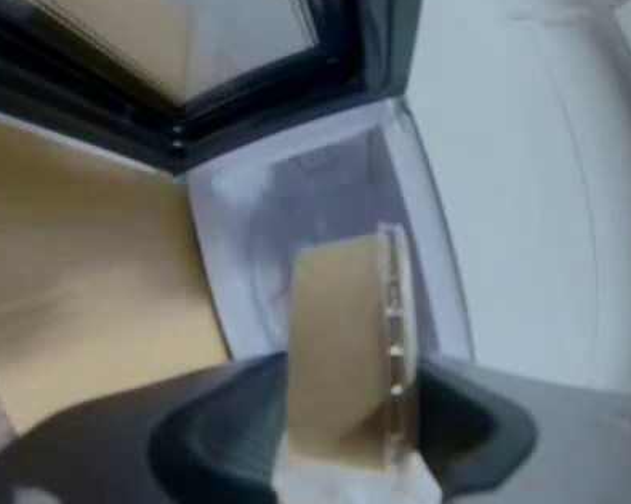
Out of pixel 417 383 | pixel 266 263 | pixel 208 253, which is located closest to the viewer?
pixel 417 383

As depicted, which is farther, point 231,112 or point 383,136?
point 383,136

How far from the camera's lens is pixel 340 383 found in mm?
82

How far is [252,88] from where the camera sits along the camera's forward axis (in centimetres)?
15.3

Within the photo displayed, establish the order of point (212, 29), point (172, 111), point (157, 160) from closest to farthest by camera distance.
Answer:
point (212, 29), point (172, 111), point (157, 160)

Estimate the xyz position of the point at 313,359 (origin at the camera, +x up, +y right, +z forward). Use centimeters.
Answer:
(-4.1, -0.1, 8.9)

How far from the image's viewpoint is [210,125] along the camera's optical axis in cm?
17.5

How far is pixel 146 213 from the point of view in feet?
0.639

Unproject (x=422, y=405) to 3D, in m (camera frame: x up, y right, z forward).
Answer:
(-0.057, 0.037, 0.075)

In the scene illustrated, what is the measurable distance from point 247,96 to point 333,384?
18.9 cm

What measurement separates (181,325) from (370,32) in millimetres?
266

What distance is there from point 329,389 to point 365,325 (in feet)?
0.090

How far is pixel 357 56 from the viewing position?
13.1 centimetres

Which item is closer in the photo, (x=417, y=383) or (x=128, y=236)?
(x=417, y=383)

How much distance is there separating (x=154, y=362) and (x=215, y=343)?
7.8 centimetres

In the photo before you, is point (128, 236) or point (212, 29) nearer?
point (212, 29)

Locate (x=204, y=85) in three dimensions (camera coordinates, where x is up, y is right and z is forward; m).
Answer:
(0.114, -0.081, 0.141)

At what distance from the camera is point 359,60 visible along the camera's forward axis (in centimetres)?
13.2

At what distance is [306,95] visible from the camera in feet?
0.536

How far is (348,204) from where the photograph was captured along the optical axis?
1.480 ft

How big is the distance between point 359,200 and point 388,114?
0.265 m

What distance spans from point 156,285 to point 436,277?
0.242 m

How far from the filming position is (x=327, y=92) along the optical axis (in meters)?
0.162
